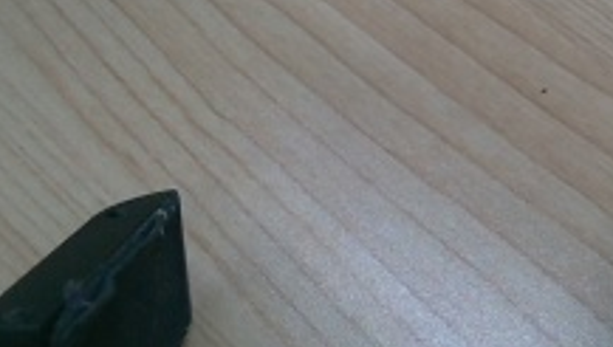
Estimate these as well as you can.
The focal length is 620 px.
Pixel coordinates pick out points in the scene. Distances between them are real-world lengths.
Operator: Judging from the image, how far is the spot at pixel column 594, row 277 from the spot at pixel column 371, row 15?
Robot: The spot at pixel column 594, row 277 and the spot at pixel column 371, row 15 sit about 71 mm from each other.
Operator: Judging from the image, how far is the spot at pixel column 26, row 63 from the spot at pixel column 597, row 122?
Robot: The spot at pixel column 26, row 63 and the spot at pixel column 597, row 122 sit about 118 mm from each other.
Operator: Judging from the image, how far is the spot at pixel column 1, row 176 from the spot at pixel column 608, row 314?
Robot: The spot at pixel column 1, row 176 and the spot at pixel column 608, row 314 sit about 113 mm from each other.
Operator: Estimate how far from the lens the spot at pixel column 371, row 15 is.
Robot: The spot at pixel column 371, row 15 is at a depth of 133 mm.
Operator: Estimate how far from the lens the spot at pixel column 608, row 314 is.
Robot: The estimated depth of the spot at pixel column 608, row 314 from the camera is 96 mm.
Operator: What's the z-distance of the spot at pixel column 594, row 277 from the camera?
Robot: From the viewpoint of this photo, the spot at pixel column 594, row 277 is 99 mm away.
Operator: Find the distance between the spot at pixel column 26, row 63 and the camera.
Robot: The spot at pixel column 26, row 63 appears at a camera distance of 137 mm.
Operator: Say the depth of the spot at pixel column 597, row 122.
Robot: Along the camera's viewing axis, the spot at pixel column 597, row 122 is 114 mm out.
